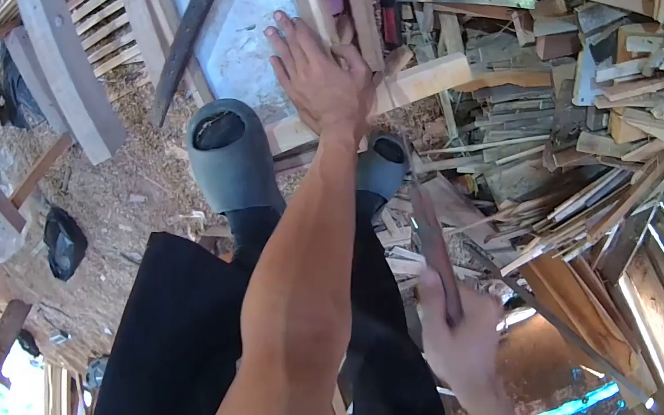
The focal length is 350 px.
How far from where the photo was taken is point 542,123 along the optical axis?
60.0cm

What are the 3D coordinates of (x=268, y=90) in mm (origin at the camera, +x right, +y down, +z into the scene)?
(-86, -151, 441)

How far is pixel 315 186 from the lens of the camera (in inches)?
11.41

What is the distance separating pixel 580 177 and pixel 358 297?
59.1 centimetres

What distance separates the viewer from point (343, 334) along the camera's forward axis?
22.6 centimetres

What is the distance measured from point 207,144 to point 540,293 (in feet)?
3.411

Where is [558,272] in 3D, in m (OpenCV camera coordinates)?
(0.694, 0.228, 0.921)

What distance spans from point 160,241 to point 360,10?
49.8cm

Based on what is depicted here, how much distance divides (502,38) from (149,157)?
80.8 centimetres

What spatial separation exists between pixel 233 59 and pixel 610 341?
3.835 feet

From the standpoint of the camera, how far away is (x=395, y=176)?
783mm

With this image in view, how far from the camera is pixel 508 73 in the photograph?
532 millimetres

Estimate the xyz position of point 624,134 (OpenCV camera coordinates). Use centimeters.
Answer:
(45.9, -9.8, 40.3)

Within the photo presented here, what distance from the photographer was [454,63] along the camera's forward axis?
1.212 feet

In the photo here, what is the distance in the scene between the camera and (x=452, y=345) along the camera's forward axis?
0.837 feet

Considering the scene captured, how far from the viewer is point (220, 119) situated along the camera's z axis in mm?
386

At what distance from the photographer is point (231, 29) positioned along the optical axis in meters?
0.389

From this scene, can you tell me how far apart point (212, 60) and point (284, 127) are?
5.28 inches
